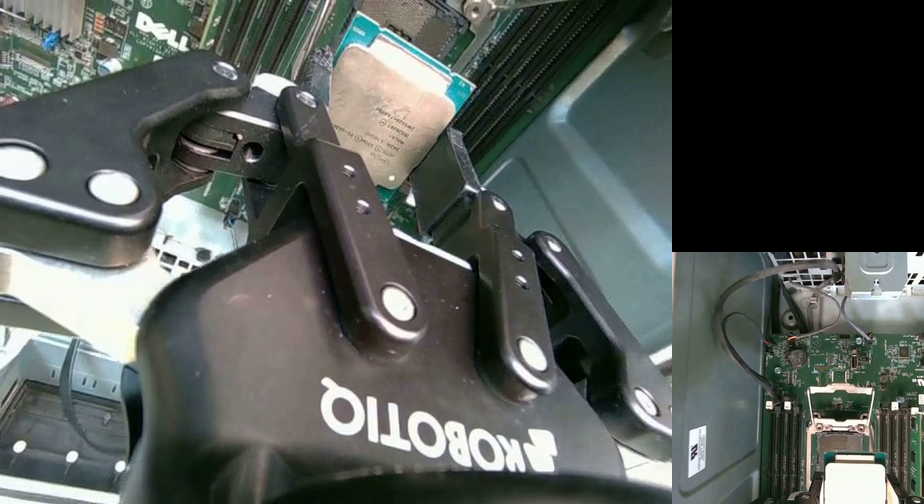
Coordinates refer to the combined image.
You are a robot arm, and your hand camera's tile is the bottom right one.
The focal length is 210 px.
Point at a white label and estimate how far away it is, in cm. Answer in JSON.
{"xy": [699, 450], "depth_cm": 13.9}
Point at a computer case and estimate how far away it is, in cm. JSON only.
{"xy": [712, 357], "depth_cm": 15.1}
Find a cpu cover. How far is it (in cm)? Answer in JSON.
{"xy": [840, 404], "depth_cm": 23.9}
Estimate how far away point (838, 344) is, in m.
0.24
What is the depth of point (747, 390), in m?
0.21
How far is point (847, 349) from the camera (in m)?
0.24
